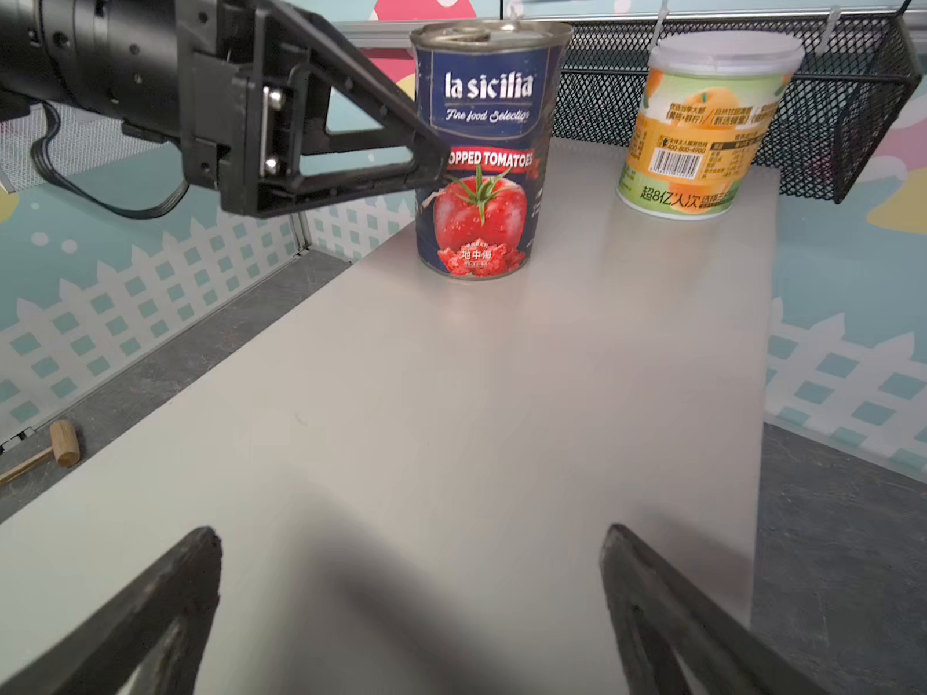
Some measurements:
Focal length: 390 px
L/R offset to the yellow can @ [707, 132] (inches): right by 7.0
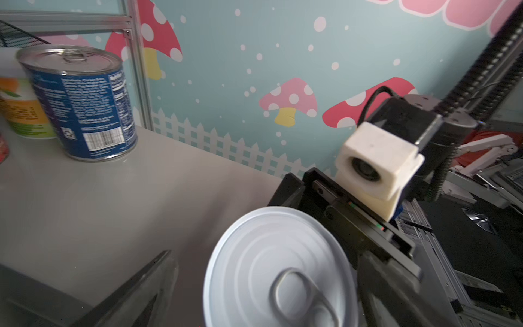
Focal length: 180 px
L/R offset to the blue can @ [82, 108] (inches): left by 7.9
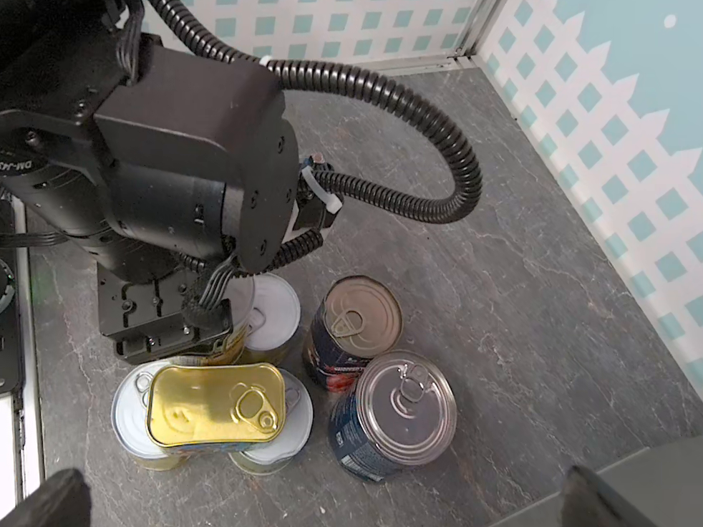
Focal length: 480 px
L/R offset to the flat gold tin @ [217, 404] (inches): left by 3.0
